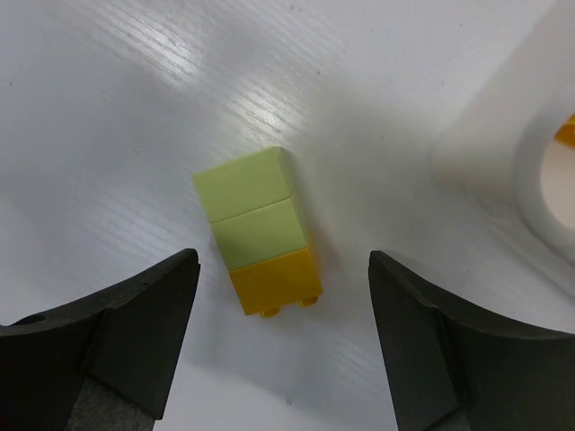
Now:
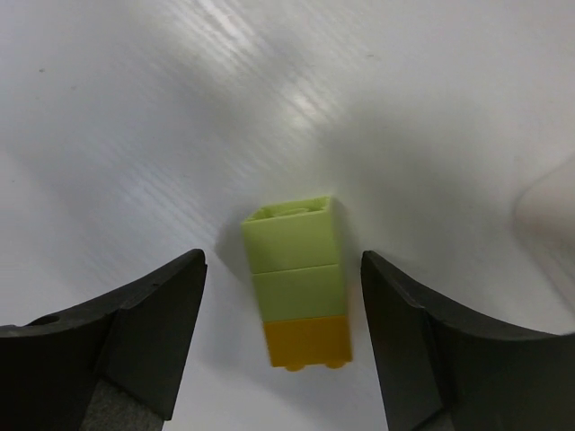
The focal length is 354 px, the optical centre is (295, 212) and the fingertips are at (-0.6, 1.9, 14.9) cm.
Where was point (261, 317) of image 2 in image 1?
[227, 267]
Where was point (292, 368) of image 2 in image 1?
[267, 313]
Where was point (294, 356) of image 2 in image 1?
[266, 302]
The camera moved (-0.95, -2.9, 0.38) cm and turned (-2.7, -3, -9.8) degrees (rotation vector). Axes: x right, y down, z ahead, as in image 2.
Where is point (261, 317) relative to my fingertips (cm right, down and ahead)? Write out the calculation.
Match in image 1: (227, 267)
Lens distortion: small
Without the rotation = (227, 267) rotated by (2.7, 3, 9.8) degrees = (239, 239)
Shift in y = 239 - 317 = -78 px
Pixels from centre = 239 - 212 = 27 px
Depth = (focal length * move down - pixels from centre * move ahead) / shift = (354 * (-2.9) - 27 * 0.38) / (-78) = (-1026.6 - 10.26) / (-78) = -1036.86 / (-78) = 13.3 cm
Right of the camera = (x - centre x) * depth / focal length = (261 - 295) * 13.3 / 354 = -1.3 cm
Down from the camera = (y - centre y) * depth / focal length = (317 - 212) * 13.3 / 354 = 3.9 cm
From the fingertips = (right, down, depth) - fingertips = (-1.3, 3.9, 13.3) - (-0.6, 1.9, 14.9) = (-0.7, 2.0, -1.6) cm
Would the fingertips close on that exact spot? maybe
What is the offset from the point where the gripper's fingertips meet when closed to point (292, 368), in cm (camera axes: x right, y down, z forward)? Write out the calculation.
Match in image 1: (267, 313)
Lens distortion: small
Without the rotation = (267, 313) rotated by (2.7, 3, 9.8) degrees = (271, 290)
Shift in y = 290 - 368 = -78 px
Pixels from centre = 290 - 212 = 78 px
Depth = (focal length * move down - pixels from centre * move ahead) / shift = (354 * (-2.9) - 78 * 0.38) / (-78) = (-1026.6 - 29.64) / (-78) = -1056.24 / (-78) = 13.5 cm
Right of the camera = (x - centre x) * depth / focal length = (292 - 295) * 13.5 / 354 = -0.1 cm
Down from the camera = (y - centre y) * depth / focal length = (368 - 212) * 13.5 / 354 = 5.9 cm
From the fingertips = (right, down, depth) - fingertips = (-0.1, 5.9, 13.5) - (-0.6, 1.9, 14.9) = (0.5, 4.0, -1.4) cm
Would the fingertips close on that exact spot? maybe
